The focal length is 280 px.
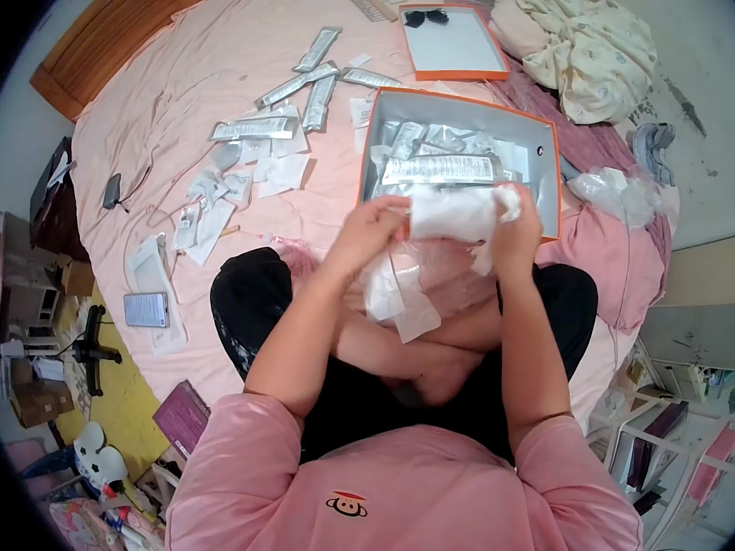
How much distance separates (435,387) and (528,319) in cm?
19.4

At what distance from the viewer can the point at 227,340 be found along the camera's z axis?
350 mm

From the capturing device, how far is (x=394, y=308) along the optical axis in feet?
1.508

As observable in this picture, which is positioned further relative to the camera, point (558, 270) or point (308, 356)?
point (558, 270)

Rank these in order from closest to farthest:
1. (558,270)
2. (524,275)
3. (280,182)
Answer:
(524,275) < (558,270) < (280,182)

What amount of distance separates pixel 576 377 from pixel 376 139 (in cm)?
62.8

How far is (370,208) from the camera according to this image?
307 mm

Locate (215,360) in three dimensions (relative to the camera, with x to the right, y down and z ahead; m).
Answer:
(-0.297, 0.164, 0.471)

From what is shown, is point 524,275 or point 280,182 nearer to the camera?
point 524,275

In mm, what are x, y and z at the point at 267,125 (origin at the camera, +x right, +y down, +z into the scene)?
(-209, -299, 488)

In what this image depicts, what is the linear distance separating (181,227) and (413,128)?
0.508 meters

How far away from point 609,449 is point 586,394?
6.72 inches

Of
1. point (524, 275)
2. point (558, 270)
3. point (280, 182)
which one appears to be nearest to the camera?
point (524, 275)

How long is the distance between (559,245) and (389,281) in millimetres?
323

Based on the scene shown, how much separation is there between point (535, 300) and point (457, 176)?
0.792 ft

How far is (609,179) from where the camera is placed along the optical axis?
1.238 feet

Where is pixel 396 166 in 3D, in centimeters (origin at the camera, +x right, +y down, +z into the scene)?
(4.4, -17.4, 42.3)

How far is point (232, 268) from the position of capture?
0.357m

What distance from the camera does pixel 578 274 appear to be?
36.2cm

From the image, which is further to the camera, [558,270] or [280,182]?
[280,182]

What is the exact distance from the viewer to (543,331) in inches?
10.36

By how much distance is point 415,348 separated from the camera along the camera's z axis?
1.342ft

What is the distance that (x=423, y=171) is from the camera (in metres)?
0.420
